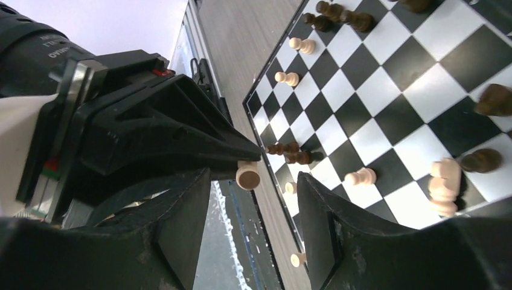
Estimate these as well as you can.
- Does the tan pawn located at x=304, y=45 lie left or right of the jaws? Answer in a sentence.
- For the tan pawn located at x=304, y=45, it's right.
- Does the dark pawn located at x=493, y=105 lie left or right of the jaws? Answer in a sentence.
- For the dark pawn located at x=493, y=105, it's right.
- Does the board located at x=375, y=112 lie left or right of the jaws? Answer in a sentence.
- For the board located at x=375, y=112, it's right.
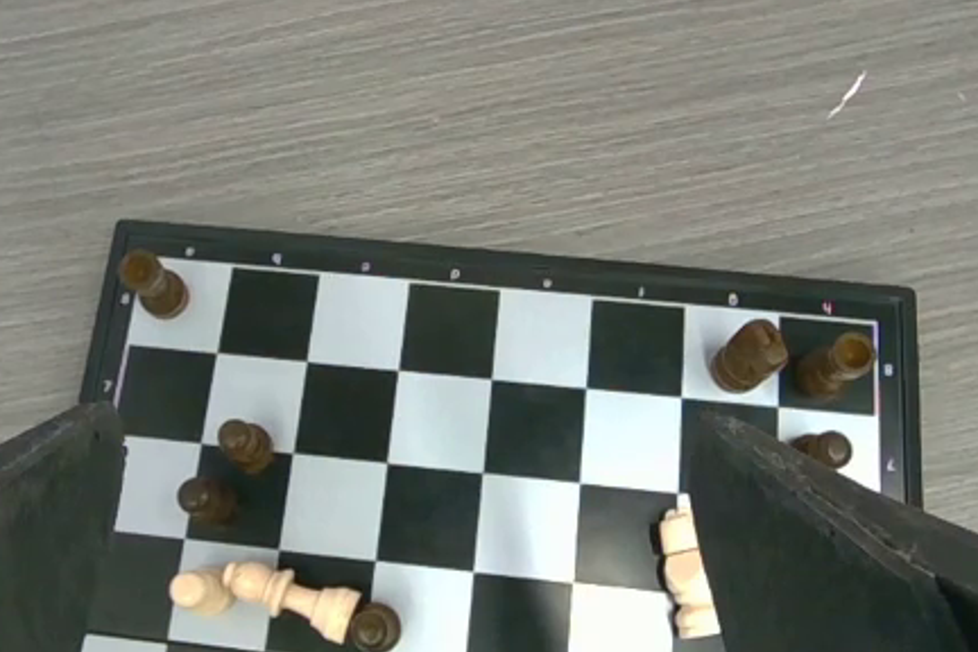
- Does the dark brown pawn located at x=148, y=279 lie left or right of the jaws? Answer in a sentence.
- For the dark brown pawn located at x=148, y=279, it's left.
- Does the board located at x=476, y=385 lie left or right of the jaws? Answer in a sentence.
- For the board located at x=476, y=385, it's right.
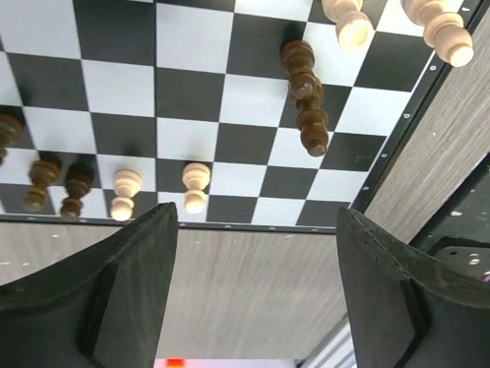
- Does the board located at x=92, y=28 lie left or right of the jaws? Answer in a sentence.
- For the board located at x=92, y=28, it's left.
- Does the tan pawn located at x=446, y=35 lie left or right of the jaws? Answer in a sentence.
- For the tan pawn located at x=446, y=35, it's right.
